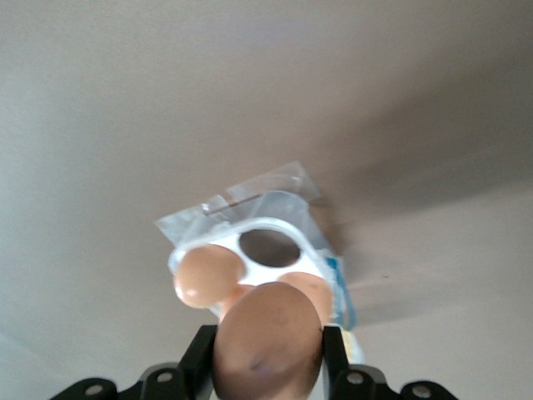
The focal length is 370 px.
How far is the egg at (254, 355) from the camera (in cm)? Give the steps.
Physical size ≈ 4.0 cm
Endpoints: (214, 354), (321, 357)
Size in pixels = √((321 − 214)² + (357 − 354)²) = 107 px
Depth = focal length × physical size ÷ size in pixels = 370 × 4.0 ÷ 107 = 13.8 cm
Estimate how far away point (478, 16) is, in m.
0.161
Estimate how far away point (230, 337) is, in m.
0.133
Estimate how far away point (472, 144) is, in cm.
20.0
